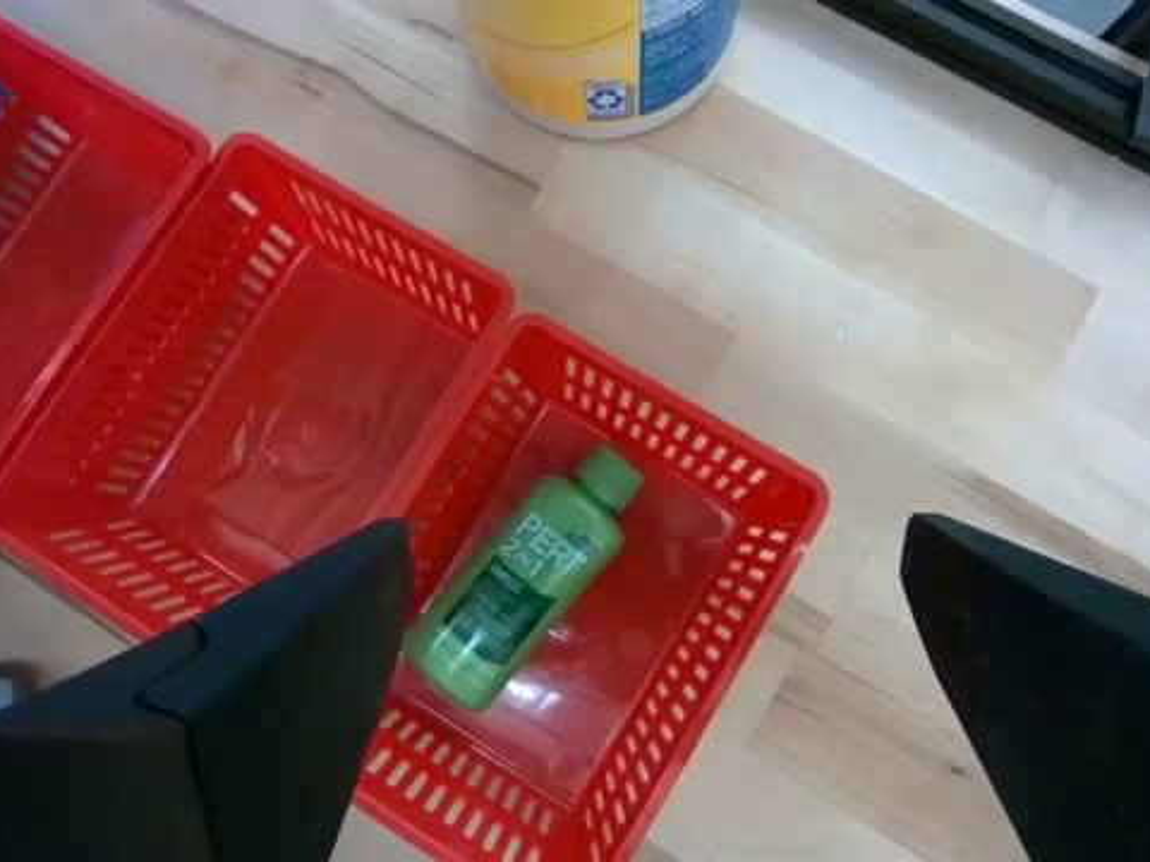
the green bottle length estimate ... 4 inches.
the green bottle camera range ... 10 inches.
